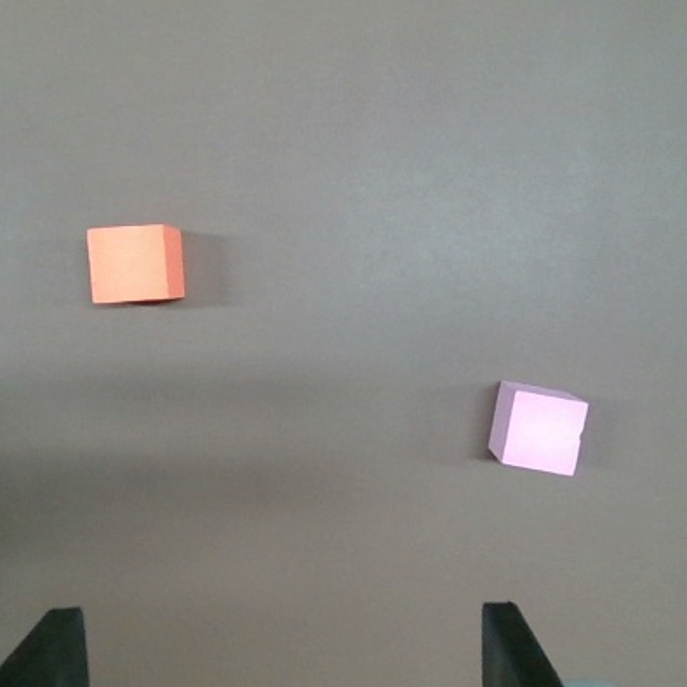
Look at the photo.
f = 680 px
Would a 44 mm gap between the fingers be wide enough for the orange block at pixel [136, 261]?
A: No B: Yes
A
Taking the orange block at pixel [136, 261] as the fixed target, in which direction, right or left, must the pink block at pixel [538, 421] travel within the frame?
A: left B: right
A
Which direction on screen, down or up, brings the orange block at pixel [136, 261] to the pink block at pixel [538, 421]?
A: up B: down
B
